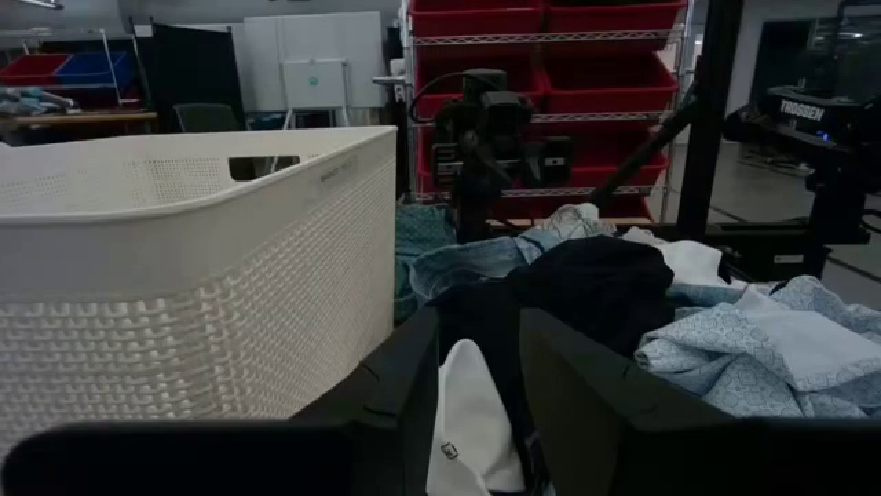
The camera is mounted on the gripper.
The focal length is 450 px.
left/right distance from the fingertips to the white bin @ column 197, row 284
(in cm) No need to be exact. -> The side-to-side move that centers the gripper on the white bin is 9 cm to the left.
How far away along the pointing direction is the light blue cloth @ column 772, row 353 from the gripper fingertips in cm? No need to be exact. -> The approach depth from the fingertips to the light blue cloth @ column 772, row 353 is about 9 cm.
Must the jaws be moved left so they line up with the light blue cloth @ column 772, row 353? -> No
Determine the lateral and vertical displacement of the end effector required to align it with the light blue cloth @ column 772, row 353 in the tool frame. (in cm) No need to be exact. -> In the gripper's frame, pointing the fingers straight at the light blue cloth @ column 772, row 353 calls for a shift of 15 cm to the right and 7 cm down.
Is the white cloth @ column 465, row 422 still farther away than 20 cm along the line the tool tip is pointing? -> No
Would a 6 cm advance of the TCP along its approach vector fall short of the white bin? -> No
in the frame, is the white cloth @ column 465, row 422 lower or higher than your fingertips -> The white cloth @ column 465, row 422 is lower in the frame.
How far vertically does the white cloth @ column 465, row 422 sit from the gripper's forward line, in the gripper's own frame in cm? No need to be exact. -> On the wrist cam picture, the white cloth @ column 465, row 422 is away from where the fingers aim, vertically, by 13 cm down.
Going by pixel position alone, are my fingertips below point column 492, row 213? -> Yes.
